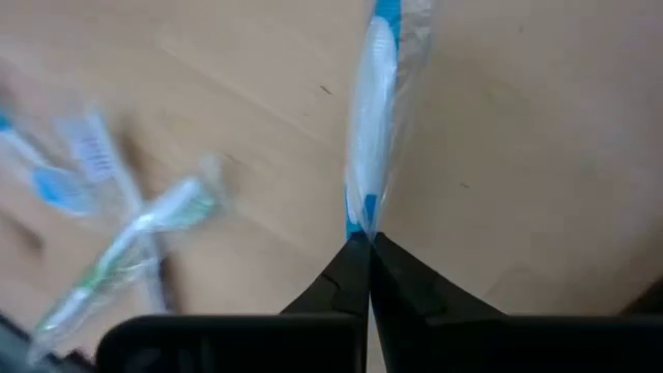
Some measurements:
Query: Quick one: depth of point (512, 66) in cm? No need to be exact.
Result: ~10 cm
Query: Distance between point (5, 235) and the blue-and-white toothbrush at (370, 114) please
Use cm. No need to be exact.
Result: ~26 cm
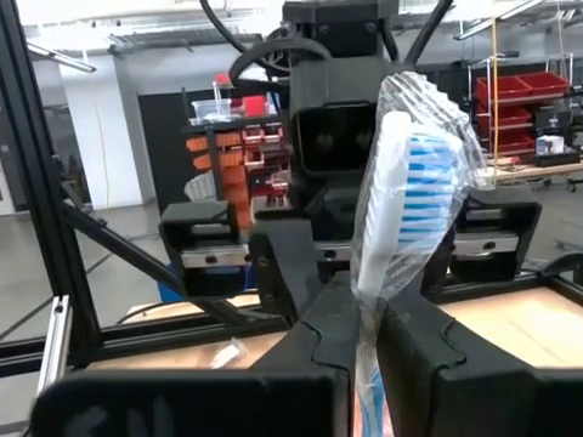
Query: Quick one: depth of point (535, 154) in cm? No need to be exact.
Result: ~240 cm
Query: Distance between point (122, 289) and point (316, 130) please
Use cm. No need to be exact.
Result: ~336 cm
